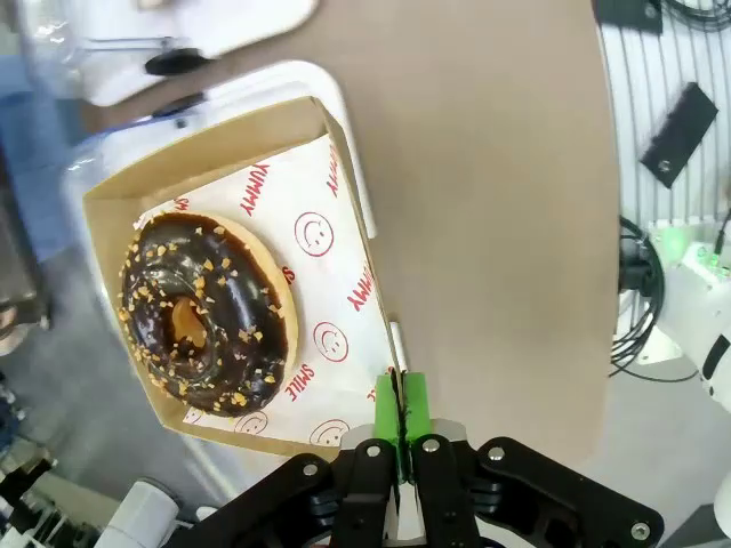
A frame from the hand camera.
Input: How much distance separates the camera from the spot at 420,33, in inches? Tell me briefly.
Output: From the lens, the spot at 420,33 is about 13 in away.
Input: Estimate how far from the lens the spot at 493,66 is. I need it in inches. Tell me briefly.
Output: From the viewpoint of this photo, the spot at 493,66 is 13 in away.
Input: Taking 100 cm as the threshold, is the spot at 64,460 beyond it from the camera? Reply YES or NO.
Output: YES
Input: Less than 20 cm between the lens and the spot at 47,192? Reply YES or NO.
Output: NO
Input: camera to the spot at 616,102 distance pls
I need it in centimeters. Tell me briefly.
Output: The range from the camera to the spot at 616,102 is 46 cm.
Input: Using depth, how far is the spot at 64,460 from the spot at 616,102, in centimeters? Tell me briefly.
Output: As the crow flies, the spot at 64,460 to the spot at 616,102 is 316 cm.
